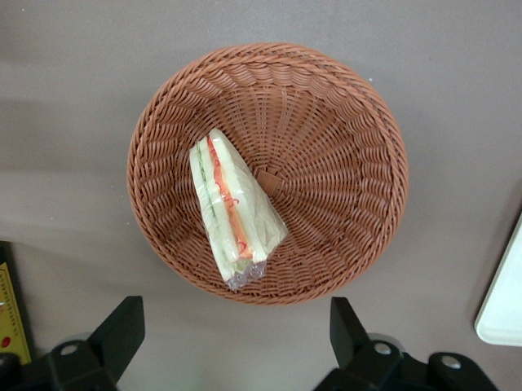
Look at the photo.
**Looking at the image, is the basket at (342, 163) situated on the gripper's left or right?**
right

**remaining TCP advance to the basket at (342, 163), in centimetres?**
20.5

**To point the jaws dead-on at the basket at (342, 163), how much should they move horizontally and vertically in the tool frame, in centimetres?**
right: 10.3, up: 6.0

